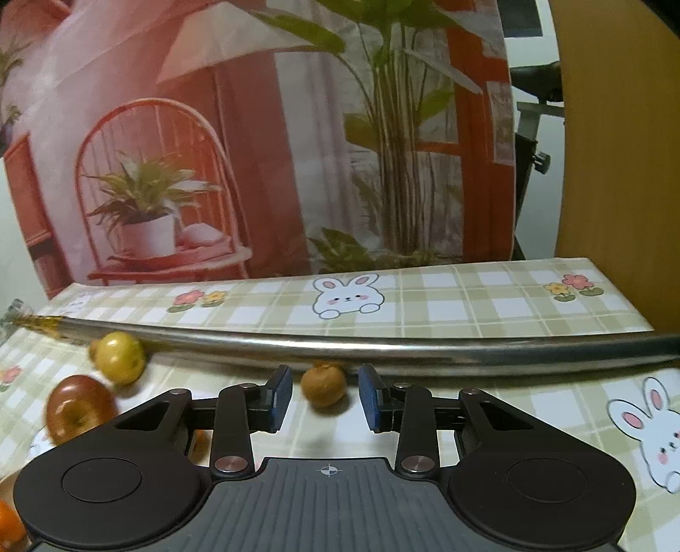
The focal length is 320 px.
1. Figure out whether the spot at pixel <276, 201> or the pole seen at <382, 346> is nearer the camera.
pole seen at <382, 346>
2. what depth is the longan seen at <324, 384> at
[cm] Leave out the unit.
20.1
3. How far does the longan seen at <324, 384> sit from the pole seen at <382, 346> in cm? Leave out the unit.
4.8
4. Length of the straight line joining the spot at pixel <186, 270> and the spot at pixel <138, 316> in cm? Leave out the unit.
29.1
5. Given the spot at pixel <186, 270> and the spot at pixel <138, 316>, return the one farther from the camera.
spot at pixel <186, 270>
